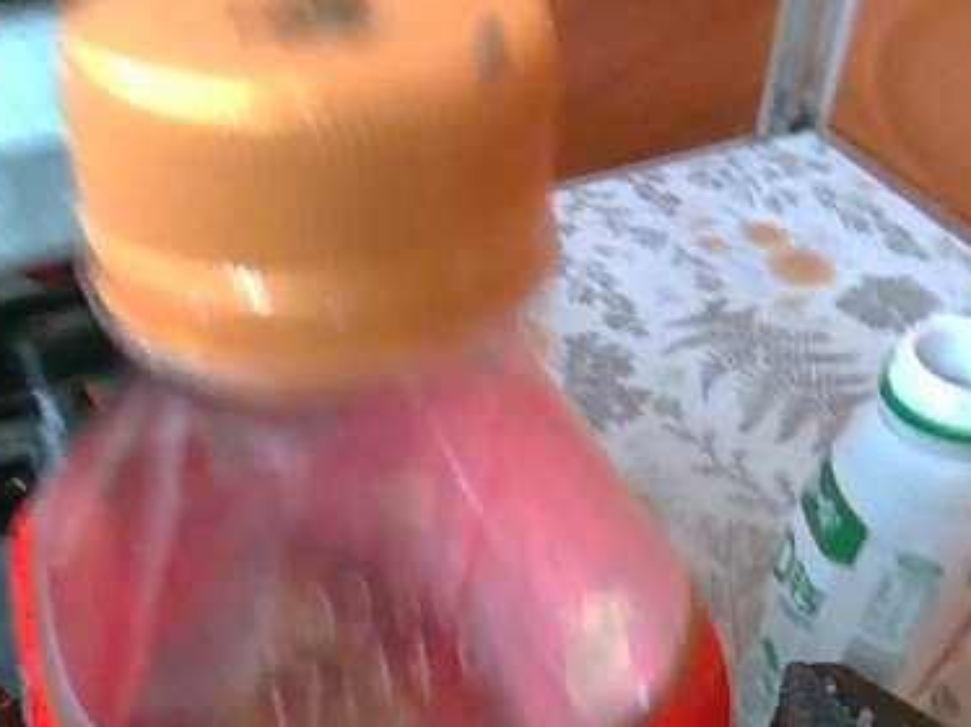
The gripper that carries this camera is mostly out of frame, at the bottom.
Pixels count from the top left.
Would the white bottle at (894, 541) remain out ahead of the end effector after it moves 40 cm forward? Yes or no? no
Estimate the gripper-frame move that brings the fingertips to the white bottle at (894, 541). 15.0 cm right, 10.5 cm down, 17.6 cm forward
